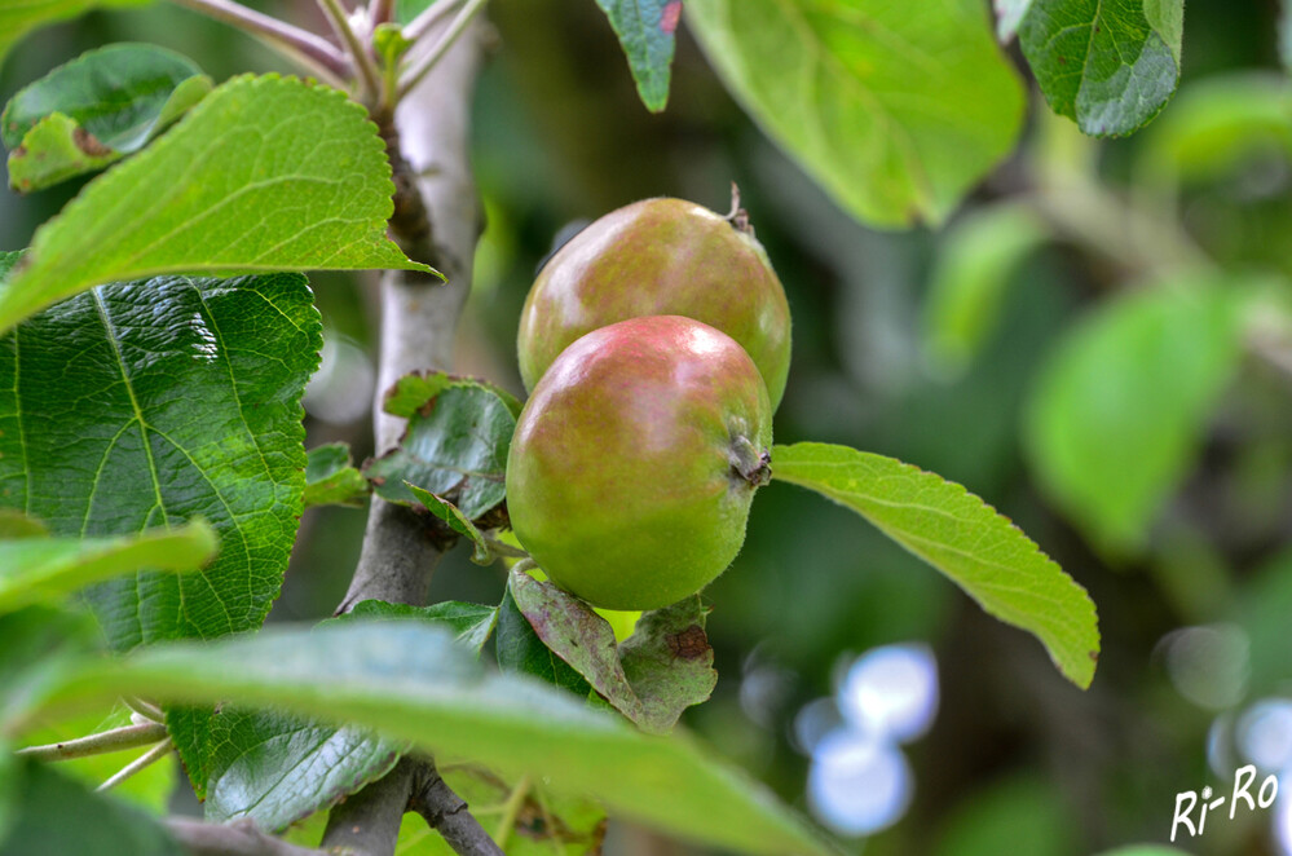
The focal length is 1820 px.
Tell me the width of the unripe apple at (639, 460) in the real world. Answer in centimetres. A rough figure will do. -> That'd be about 4 cm.
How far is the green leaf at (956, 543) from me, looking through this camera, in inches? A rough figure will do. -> Around 11 in.
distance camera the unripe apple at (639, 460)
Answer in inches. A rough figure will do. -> Close to 9 in.
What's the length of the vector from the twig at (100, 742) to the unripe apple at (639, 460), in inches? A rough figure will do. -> Around 3 in.
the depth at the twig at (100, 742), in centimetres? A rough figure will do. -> Maybe 24 cm.
